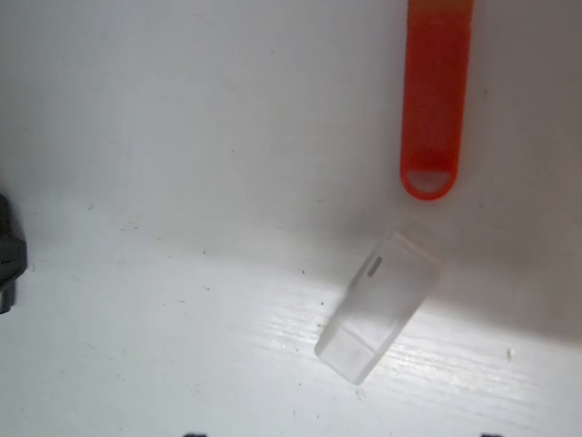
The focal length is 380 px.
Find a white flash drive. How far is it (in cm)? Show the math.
Pixel: (376, 309)
Edge pixels: (330, 367), (430, 233)
Size in the image = sqrt((430 - 330)**2 + (367 - 233)**2) = 167 px
Real size ~ 5.8 cm
Distance = focal length * real size / size in the image = 380 * 5.8 / 167 = 13.2 cm
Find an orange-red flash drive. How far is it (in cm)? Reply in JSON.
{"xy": [433, 68], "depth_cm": 10.4}
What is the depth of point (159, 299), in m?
0.148
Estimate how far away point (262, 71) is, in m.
0.118
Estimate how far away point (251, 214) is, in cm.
13.0
